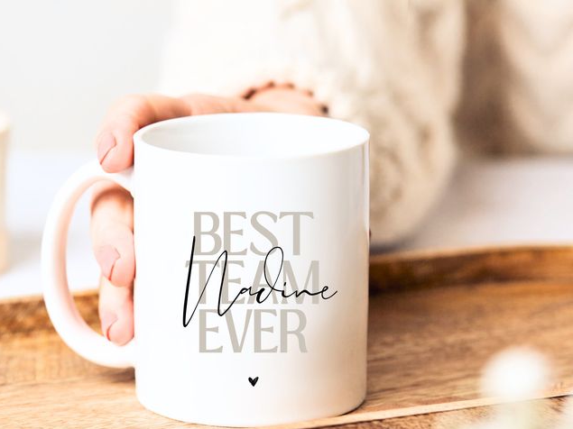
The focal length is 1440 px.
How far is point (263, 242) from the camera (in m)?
0.465
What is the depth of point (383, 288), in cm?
64.8
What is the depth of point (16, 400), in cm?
52.3
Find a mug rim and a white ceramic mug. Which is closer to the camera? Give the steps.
Mug rim: pixel (180, 121), depth: about 51.7 cm
White ceramic mug: pixel (237, 268), depth: about 46.9 cm
Comparison: 46.9 < 51.7
Answer: white ceramic mug
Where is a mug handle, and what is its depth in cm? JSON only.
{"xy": [59, 276], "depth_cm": 53.4}
